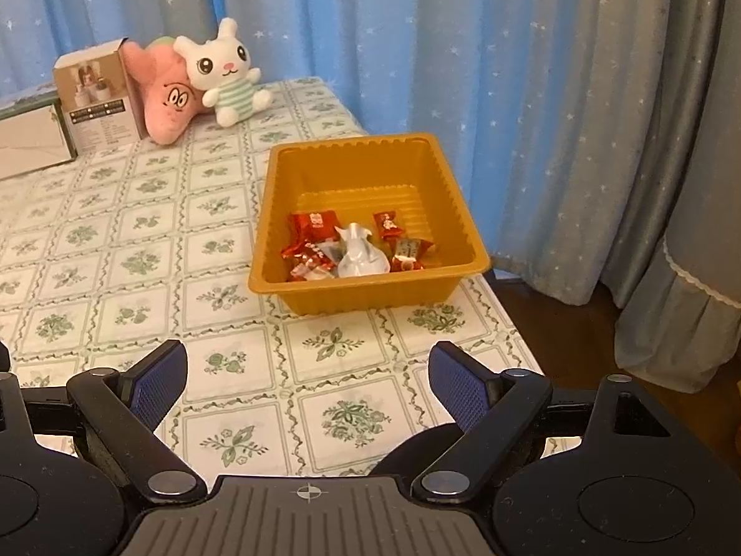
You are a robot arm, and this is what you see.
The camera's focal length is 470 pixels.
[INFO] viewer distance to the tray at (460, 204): 46.1 centimeters
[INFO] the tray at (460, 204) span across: 21.3 centimeters
